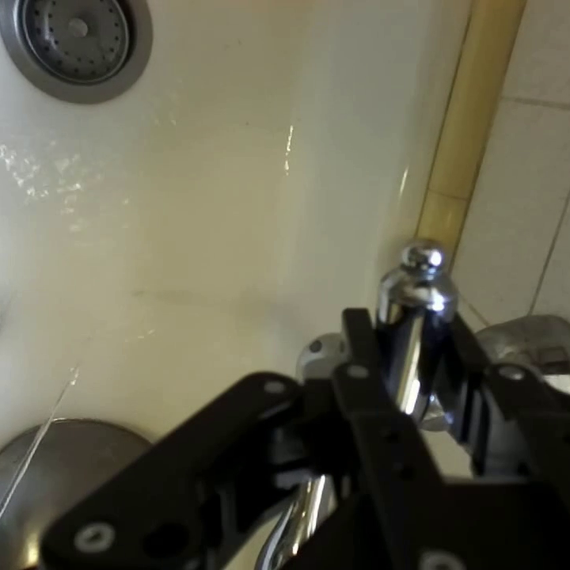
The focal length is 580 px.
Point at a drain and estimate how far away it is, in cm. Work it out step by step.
Pixel: (77, 40)
Edges: (9, 51), (149, 51)
Apparent size = 149 - 9 = 140 px
Actual size ≈ 11.1 cm
Distance from the camera = focal length · actual size / apparent size = 580 · 11.1 / 140 = 46.0 cm
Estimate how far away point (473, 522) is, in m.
0.09
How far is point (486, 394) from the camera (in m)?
0.12
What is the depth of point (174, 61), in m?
0.49
